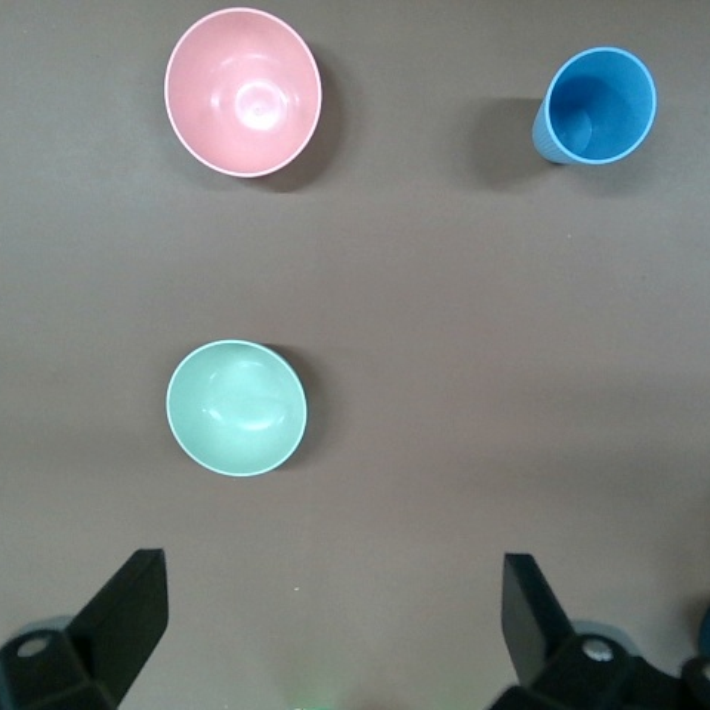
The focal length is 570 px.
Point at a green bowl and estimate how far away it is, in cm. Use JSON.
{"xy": [237, 410], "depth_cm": 59.8}
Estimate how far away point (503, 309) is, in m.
0.569
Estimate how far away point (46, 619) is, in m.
0.665
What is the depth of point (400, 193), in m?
0.549
